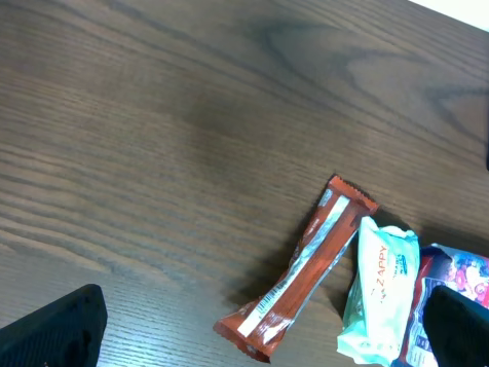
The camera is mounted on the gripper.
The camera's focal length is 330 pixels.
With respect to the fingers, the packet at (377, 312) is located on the right.
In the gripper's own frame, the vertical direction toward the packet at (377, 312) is down.
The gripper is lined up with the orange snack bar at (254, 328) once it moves 7 mm left and 137 mm down.
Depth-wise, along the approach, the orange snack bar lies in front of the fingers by 109 mm.
